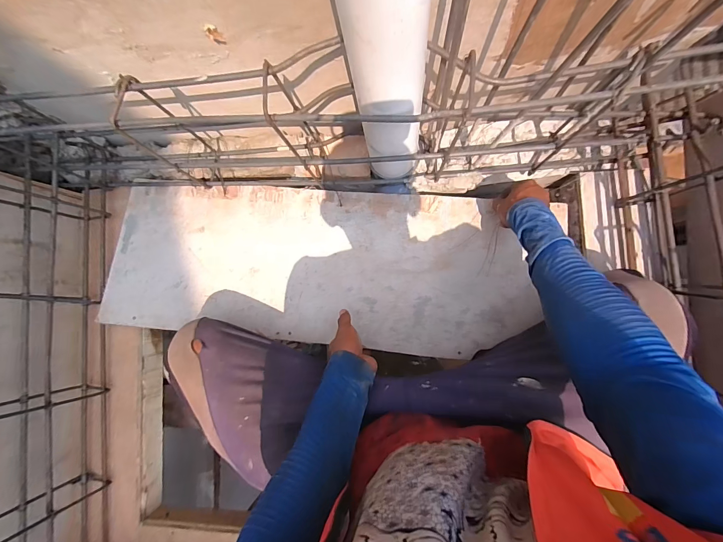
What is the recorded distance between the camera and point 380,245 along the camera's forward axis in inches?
25.07

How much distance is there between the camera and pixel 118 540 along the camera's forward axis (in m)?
0.652

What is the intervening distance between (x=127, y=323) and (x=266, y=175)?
407 mm

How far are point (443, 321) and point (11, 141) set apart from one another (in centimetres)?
95.1

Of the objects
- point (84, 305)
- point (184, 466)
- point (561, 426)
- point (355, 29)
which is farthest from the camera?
point (184, 466)

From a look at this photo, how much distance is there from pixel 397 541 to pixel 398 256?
0.465 meters

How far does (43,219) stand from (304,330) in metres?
0.533

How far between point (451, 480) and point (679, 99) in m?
0.651

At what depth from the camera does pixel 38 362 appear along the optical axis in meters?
0.593

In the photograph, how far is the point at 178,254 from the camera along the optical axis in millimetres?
659

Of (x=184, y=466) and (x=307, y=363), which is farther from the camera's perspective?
(x=184, y=466)

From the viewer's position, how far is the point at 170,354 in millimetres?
497

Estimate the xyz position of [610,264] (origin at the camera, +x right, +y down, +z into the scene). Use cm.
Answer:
(43.7, -1.1, 57.2)

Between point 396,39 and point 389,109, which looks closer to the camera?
point 396,39

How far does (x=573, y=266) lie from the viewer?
0.396m

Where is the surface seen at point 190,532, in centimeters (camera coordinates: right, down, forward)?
(-34.0, 52.2, 64.9)

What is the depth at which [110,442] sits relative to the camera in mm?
671

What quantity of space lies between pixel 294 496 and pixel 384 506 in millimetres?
140

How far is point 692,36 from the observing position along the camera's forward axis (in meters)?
0.493

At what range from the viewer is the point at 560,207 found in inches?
24.30

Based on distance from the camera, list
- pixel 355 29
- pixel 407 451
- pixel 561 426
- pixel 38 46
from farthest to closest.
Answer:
1. pixel 38 46
2. pixel 561 426
3. pixel 407 451
4. pixel 355 29

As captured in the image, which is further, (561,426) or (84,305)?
(84,305)

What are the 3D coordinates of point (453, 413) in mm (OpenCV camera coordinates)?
(127, 195, 446)
